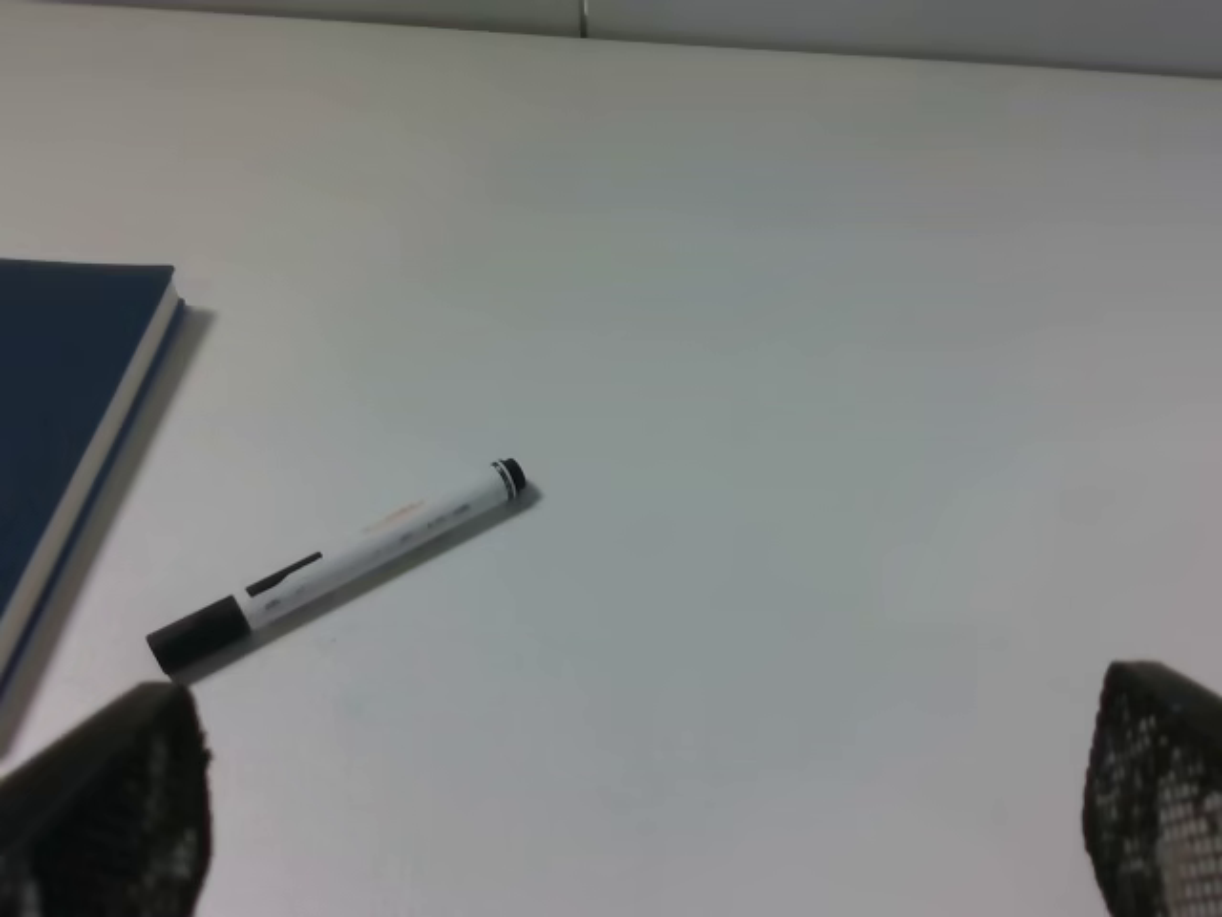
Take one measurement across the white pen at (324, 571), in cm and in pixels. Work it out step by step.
True span ~ 14.2 cm
Opposite edges: (156, 656), (521, 472)
Span in the image = sqrt((521 - 156)**2 + (656 - 472)**2) = 409 px
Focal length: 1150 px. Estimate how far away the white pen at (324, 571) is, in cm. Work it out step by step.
Distance from the camera = focal length * true span / span in the image = 1150 * 14.2 / 409 = 39.9 cm
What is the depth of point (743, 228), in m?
0.552
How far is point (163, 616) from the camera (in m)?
0.410
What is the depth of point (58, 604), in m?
0.413
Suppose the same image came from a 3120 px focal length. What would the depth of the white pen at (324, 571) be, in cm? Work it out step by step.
Distance from the camera = focal length * true span / span in the image = 3120 * 14.2 / 409 = 108.3 cm
